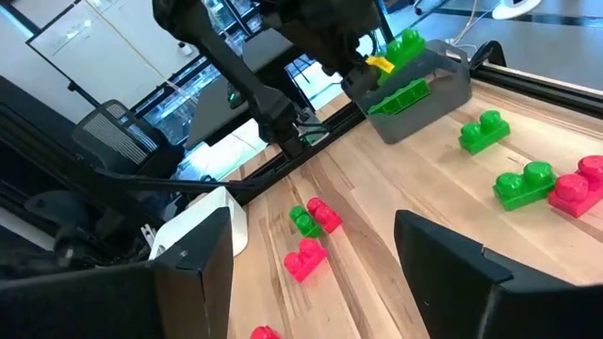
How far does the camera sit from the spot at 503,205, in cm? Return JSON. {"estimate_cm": 38}
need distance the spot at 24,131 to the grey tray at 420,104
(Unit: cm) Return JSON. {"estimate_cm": 69}
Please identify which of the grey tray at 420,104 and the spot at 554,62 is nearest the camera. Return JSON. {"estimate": "grey tray at 420,104"}
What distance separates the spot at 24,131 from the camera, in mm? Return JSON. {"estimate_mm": 526}
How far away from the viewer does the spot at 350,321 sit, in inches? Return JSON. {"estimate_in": 15}
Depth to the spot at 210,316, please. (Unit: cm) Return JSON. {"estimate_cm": 7}
